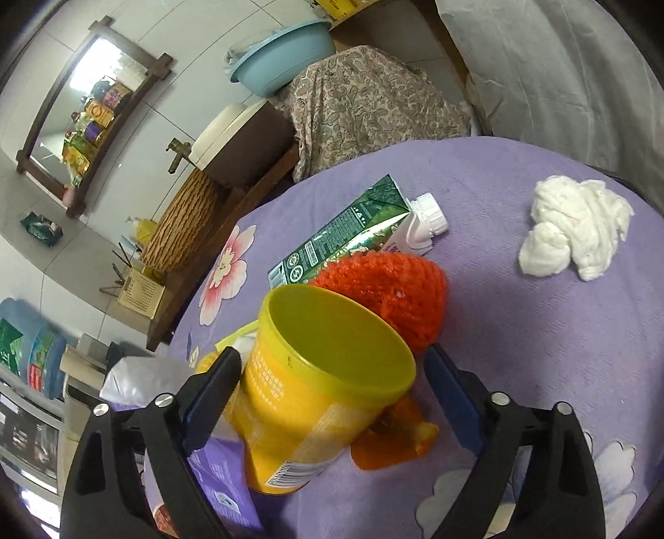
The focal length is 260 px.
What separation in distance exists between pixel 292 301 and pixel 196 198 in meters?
0.648

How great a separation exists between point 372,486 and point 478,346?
10.7cm

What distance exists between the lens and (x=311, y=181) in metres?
0.322

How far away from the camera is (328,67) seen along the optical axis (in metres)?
0.466

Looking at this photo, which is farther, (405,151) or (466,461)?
(405,151)

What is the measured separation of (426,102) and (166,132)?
3.108 ft

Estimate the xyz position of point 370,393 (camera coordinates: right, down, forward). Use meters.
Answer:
(0.013, 0.039, 0.081)

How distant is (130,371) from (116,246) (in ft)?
3.767

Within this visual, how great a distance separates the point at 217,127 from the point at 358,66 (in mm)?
382

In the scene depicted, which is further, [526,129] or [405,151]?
[526,129]

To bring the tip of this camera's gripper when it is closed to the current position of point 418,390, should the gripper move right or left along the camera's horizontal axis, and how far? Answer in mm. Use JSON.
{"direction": "right", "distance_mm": 50}

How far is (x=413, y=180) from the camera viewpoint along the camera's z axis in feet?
0.675

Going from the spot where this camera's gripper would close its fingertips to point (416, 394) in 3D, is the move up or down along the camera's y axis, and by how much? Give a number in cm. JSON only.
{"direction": "down", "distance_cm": 3.4}

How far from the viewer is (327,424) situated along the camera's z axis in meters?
0.086

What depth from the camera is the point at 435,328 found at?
133mm

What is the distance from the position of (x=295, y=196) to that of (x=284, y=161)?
30.6 cm

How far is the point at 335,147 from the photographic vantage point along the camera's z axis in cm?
57.9

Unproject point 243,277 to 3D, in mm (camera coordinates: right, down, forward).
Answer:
(-111, -1, 304)

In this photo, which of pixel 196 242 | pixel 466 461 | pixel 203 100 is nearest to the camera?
pixel 466 461

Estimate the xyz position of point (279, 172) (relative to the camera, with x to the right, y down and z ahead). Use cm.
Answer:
(-13.1, -25.7, 57.2)

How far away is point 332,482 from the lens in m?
0.132

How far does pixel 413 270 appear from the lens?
12.5 cm

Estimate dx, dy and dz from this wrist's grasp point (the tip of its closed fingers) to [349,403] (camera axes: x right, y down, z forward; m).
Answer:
(0.006, 0.009, -0.049)

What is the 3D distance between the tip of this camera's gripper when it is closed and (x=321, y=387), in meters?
0.053

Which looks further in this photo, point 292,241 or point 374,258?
point 292,241

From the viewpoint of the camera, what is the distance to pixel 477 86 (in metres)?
0.437

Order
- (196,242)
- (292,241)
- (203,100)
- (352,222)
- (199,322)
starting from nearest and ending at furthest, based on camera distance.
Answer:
(352,222), (292,241), (199,322), (196,242), (203,100)
